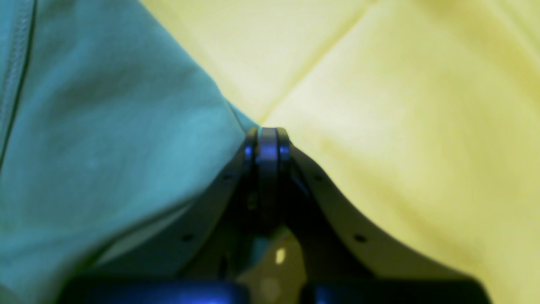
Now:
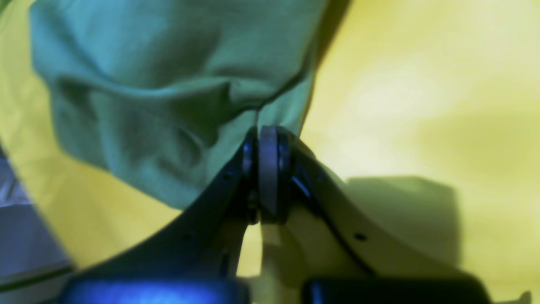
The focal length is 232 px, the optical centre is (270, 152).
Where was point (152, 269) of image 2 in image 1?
on the gripper
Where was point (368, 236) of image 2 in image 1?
on the gripper
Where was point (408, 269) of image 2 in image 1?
on the gripper
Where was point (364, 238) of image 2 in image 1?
on the gripper
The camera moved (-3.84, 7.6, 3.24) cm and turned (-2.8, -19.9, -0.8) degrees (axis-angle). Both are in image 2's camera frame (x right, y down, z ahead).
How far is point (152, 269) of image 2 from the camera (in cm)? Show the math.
Match in image 1: it moves with the camera, so can't triangulate
Estimated depth ≈ 4.8 cm
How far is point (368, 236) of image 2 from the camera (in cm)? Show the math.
Match in image 1: it moves with the camera, so can't triangulate
Estimated depth ≈ 5.9 cm
